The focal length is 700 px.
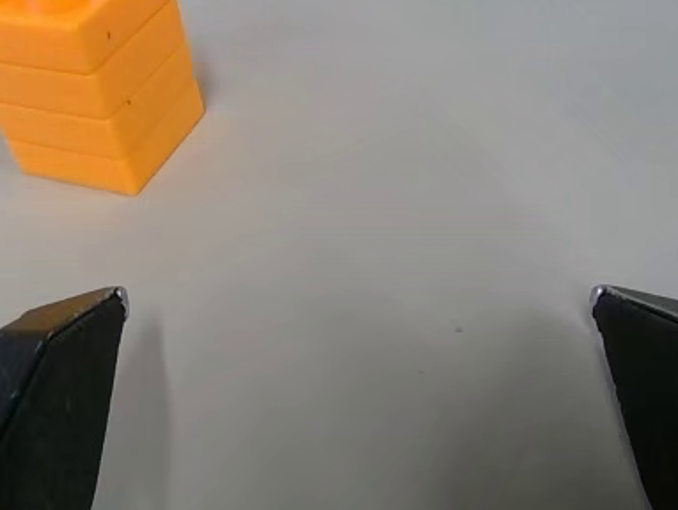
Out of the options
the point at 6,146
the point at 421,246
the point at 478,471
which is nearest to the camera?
the point at 478,471

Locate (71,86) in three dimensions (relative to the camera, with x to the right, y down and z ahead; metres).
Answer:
(-0.051, -0.032, 0.131)

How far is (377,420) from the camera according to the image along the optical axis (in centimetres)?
10.2

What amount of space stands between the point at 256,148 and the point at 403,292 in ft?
0.17

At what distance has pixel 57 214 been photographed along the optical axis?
0.463ft

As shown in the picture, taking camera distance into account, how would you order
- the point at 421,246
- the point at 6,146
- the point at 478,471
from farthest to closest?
the point at 6,146
the point at 421,246
the point at 478,471

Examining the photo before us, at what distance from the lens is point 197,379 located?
4.26 inches

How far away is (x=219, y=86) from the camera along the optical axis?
17.0 centimetres

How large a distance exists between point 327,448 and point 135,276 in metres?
0.05

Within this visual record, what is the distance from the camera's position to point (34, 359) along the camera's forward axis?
7.0 centimetres

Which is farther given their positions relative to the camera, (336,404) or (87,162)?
(87,162)

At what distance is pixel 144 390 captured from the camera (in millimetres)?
108

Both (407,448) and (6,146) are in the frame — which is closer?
(407,448)

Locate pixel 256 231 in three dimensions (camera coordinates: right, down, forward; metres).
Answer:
(-0.016, -0.004, 0.132)

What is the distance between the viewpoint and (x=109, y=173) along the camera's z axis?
0.466 ft

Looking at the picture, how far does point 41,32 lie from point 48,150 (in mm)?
28

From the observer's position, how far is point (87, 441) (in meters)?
0.08

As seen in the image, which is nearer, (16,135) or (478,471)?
(478,471)

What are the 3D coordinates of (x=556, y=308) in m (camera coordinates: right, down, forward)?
(0.034, 0.008, 0.113)

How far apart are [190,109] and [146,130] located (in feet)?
0.05

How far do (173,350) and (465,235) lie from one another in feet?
0.18

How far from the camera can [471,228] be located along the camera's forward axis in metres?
0.13
